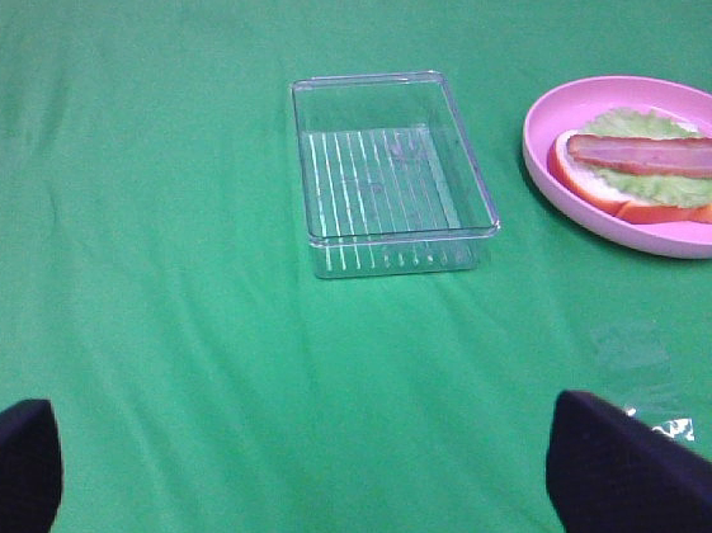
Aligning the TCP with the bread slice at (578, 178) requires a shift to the right.
